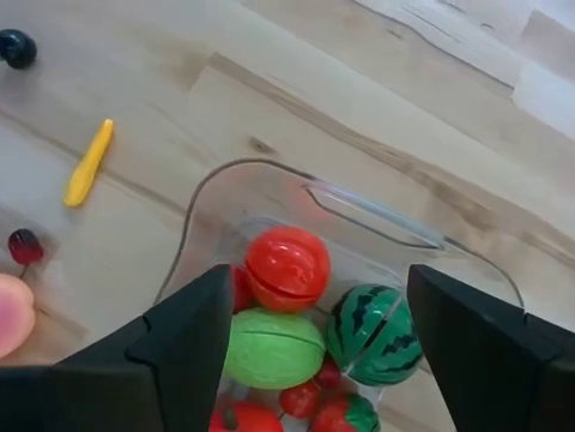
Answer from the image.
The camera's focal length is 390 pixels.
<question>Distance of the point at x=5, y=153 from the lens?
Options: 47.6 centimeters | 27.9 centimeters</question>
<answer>27.9 centimeters</answer>
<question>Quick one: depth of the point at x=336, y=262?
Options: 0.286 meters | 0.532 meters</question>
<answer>0.286 meters</answer>
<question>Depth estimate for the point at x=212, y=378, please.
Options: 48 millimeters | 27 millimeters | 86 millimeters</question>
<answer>86 millimeters</answer>
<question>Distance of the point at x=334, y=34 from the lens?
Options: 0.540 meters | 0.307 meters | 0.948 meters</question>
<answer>0.307 meters</answer>
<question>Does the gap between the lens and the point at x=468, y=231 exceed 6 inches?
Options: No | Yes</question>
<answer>Yes</answer>
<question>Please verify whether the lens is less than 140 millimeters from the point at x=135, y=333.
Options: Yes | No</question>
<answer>Yes</answer>
